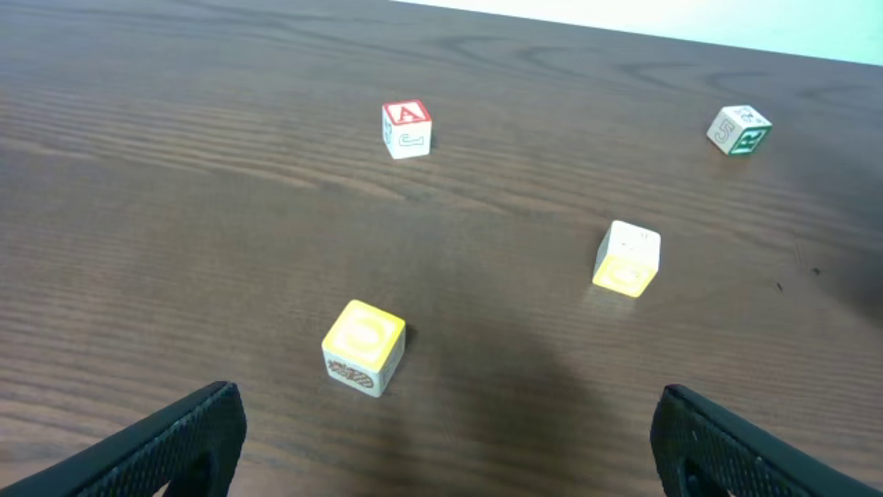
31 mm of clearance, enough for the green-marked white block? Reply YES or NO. NO.
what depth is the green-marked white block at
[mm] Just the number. 367
